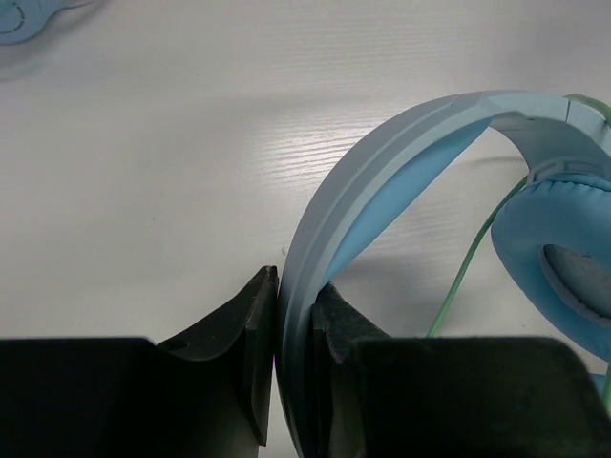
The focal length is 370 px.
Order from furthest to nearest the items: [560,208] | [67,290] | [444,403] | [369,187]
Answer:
[67,290], [560,208], [369,187], [444,403]

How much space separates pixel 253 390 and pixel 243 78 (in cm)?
28.1

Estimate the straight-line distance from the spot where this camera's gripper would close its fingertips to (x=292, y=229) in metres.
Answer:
0.152

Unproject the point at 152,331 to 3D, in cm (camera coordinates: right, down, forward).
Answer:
(-11.8, 7.4, 28.1)

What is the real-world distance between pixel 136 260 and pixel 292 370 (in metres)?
0.218

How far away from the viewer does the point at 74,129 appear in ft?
0.938

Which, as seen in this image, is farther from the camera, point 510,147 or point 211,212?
point 510,147

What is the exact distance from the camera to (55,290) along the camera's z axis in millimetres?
275

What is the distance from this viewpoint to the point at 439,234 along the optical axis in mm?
315

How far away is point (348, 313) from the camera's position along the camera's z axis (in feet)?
0.313

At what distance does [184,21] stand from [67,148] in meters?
0.138

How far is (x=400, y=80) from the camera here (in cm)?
32.2

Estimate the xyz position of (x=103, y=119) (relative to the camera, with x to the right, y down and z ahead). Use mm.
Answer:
(-160, -90, 289)

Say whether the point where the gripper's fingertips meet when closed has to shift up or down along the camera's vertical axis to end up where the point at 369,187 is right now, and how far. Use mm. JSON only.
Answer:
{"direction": "up", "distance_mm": 30}

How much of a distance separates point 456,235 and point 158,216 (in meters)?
0.245

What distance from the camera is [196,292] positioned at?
287mm

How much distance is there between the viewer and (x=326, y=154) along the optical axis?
309 mm

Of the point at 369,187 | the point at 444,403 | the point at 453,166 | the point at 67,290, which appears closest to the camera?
the point at 444,403

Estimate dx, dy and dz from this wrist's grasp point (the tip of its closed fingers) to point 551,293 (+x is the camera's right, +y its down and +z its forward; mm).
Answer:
(123, 12, 29)

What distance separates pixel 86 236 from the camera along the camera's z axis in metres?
0.281

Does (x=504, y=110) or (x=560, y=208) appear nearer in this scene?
(x=504, y=110)

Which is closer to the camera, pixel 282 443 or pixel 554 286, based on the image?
pixel 554 286

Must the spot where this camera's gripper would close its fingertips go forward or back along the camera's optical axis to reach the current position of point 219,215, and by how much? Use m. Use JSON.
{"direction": "forward", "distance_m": 0.145}

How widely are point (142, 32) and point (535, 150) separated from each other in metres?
0.298

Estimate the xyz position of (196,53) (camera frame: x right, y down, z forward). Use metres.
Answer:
(-0.091, -0.147, 0.302)

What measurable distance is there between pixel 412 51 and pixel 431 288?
0.679 feet

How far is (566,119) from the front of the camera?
0.130 meters
